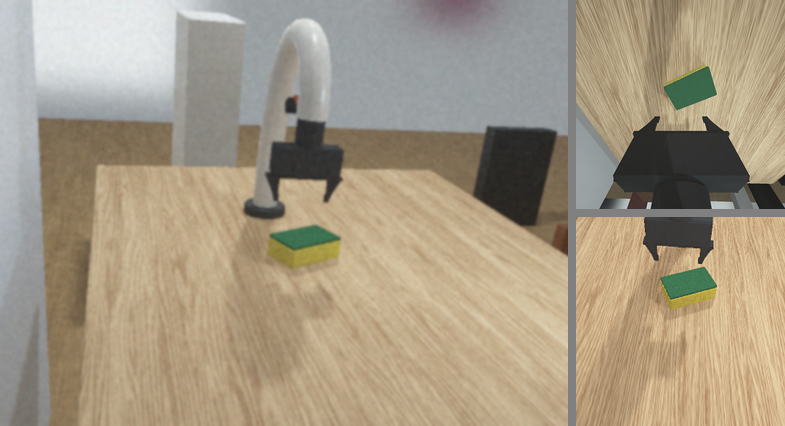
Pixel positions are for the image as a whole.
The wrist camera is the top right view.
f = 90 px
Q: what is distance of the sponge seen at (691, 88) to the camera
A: about 214mm
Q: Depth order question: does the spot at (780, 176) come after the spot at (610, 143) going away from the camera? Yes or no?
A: yes
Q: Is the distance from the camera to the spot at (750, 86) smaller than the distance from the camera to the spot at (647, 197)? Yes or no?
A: yes
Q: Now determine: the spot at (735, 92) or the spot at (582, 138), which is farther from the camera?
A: the spot at (582, 138)
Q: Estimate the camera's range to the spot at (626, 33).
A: about 196mm
